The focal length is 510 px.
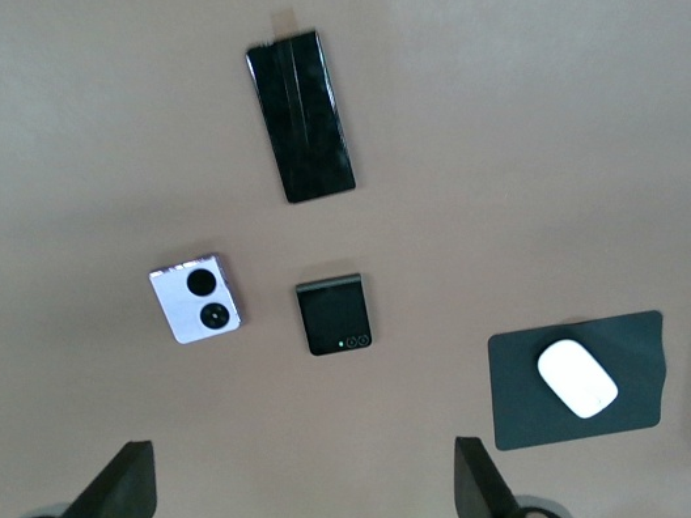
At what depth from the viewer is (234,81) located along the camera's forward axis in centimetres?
48.8

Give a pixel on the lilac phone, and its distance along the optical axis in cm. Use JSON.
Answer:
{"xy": [196, 300], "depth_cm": 53.7}

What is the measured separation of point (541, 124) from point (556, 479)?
1.453ft

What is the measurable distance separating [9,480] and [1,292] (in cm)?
24.8

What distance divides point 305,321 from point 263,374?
87mm

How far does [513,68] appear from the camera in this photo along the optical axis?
495mm

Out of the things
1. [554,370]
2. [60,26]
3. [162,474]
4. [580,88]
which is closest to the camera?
[60,26]

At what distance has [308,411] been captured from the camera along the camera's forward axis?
0.60 m

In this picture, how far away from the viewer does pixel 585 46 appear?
0.49 meters

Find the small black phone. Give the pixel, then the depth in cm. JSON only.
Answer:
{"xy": [335, 315], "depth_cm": 55.5}

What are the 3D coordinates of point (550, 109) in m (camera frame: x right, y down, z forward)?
(0.205, -0.151, 0.508)

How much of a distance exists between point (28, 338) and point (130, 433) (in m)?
0.16

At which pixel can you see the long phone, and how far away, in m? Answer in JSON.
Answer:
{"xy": [300, 113], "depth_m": 0.493}

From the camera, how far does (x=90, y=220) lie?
1.709 ft

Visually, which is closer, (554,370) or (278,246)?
(278,246)

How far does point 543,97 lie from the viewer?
0.51 m

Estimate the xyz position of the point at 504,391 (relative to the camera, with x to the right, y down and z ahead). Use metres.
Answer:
(0.188, 0.157, 0.603)

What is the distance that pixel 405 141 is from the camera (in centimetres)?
51.2

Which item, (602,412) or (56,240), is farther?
(602,412)

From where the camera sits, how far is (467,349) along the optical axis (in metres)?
0.58
